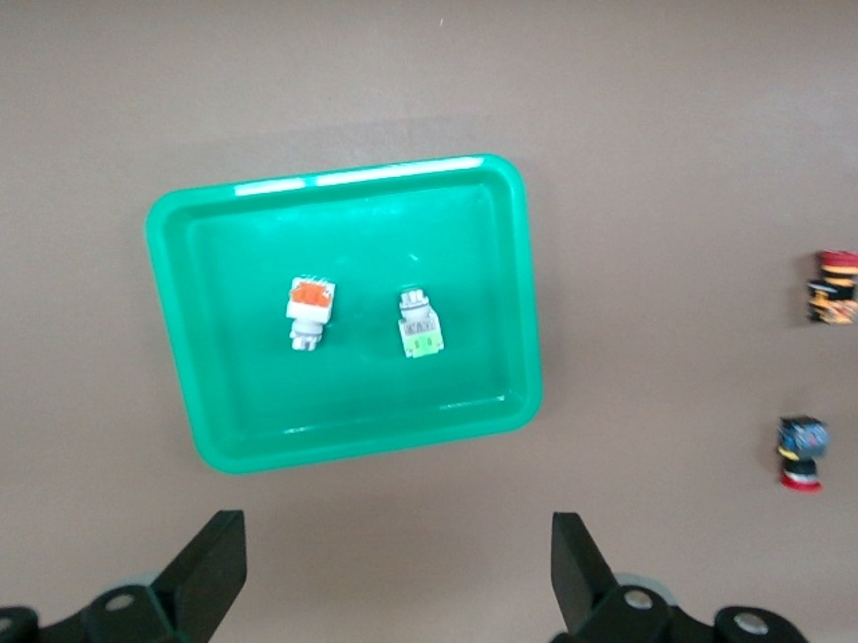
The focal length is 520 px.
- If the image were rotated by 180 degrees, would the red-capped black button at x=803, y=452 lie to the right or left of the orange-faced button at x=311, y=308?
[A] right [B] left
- [B] left
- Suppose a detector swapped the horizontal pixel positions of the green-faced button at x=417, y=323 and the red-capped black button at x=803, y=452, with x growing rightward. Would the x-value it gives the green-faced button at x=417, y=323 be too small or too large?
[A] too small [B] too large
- [B] too large
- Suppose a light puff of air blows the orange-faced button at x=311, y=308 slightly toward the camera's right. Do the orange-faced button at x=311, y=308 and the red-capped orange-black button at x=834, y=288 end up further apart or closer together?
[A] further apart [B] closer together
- [B] closer together
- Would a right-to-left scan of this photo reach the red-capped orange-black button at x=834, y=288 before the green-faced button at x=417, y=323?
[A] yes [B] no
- [A] yes
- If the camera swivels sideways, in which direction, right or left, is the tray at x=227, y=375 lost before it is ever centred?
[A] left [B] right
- [B] right
